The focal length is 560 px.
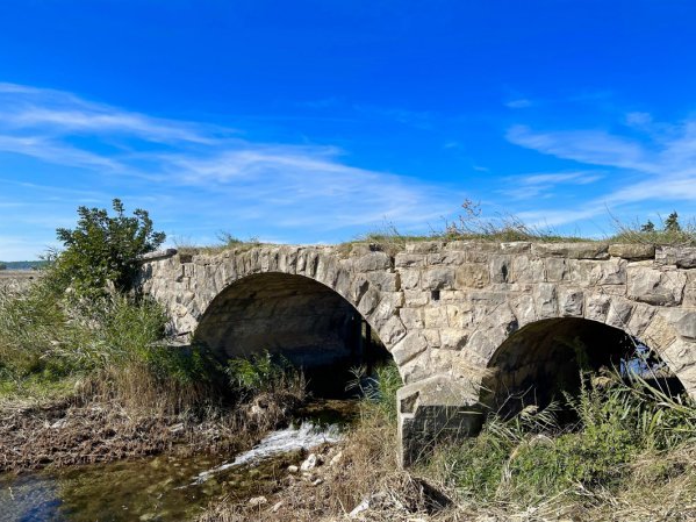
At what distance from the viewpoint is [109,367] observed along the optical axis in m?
8.76

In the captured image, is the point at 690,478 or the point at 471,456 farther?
the point at 471,456

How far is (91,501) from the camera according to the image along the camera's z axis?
19.9 ft

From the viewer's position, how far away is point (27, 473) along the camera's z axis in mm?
6789

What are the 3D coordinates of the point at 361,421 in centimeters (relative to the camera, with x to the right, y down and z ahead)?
(17, 197, 691)

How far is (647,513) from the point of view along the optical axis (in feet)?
11.2

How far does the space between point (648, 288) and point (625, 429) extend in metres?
1.17

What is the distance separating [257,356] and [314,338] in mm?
2017

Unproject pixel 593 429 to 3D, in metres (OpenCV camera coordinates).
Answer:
(2.02, 1.39, 4.63)

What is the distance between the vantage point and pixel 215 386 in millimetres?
9177

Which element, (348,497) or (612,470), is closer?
(612,470)

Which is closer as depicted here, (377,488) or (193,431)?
(377,488)

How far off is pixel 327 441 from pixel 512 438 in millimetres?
3064

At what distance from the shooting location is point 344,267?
6.84 m

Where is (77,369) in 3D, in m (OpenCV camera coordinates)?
(-4.63, 1.85, 9.60)

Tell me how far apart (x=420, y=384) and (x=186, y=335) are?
16.7 feet

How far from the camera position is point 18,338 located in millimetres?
10353

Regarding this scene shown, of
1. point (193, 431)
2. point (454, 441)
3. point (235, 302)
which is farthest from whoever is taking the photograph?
point (235, 302)

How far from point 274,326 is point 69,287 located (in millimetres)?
4068

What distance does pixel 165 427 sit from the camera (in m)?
8.02

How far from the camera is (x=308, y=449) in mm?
7476

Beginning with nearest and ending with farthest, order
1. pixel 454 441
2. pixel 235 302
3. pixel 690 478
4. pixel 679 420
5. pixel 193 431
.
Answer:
pixel 690 478 < pixel 679 420 < pixel 454 441 < pixel 193 431 < pixel 235 302

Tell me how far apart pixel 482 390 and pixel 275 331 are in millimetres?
5933
